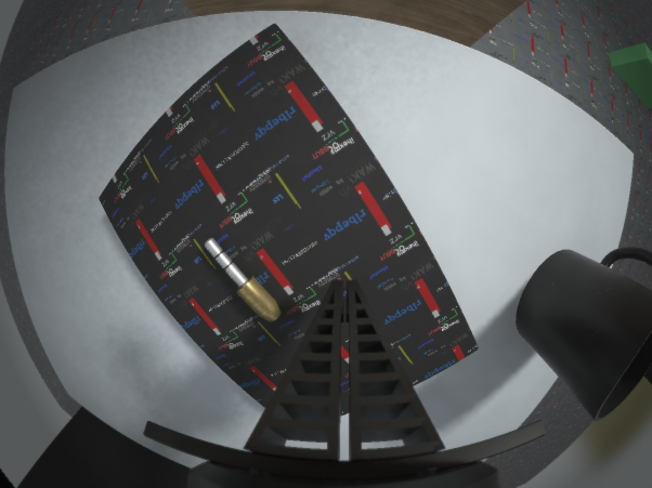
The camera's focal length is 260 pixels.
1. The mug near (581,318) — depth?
9.5 cm
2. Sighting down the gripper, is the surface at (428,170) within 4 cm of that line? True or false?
False
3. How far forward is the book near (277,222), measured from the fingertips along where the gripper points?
2.9 cm
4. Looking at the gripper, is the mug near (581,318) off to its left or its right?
Right
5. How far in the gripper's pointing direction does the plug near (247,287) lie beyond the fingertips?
0.6 cm
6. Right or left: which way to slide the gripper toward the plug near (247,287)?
Left
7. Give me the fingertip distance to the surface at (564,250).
18.5 cm
